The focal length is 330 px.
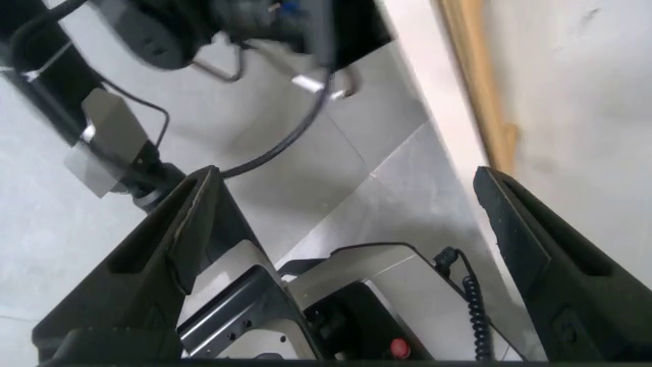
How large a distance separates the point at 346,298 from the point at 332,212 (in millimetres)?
366

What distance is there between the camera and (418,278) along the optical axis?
0.62 metres

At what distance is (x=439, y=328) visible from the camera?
56.9 cm

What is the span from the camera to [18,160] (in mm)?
576

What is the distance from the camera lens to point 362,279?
65.2 cm

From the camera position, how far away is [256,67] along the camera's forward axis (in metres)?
0.69

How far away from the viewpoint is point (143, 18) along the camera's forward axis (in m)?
0.26

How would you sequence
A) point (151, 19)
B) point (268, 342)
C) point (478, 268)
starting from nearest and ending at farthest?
1. point (151, 19)
2. point (268, 342)
3. point (478, 268)

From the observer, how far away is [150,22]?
0.854 feet

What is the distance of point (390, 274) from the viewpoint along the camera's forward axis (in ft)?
2.11

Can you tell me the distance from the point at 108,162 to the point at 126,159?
26 mm

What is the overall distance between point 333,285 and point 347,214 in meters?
0.29

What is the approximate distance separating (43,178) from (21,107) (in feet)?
0.44

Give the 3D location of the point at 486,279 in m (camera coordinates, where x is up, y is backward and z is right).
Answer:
(-0.186, -0.630, 0.312)

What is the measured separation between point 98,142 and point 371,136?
639mm

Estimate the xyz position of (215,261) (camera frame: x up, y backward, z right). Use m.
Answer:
(-0.113, -0.474, -0.153)

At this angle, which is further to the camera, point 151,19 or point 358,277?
point 358,277

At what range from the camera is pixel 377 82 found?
2.656 ft

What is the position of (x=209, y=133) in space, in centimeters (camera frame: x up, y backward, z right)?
(10.9, -73.5, -25.1)

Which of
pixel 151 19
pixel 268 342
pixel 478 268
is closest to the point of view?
pixel 151 19

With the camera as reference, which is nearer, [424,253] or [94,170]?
[94,170]

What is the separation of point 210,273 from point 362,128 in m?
0.55
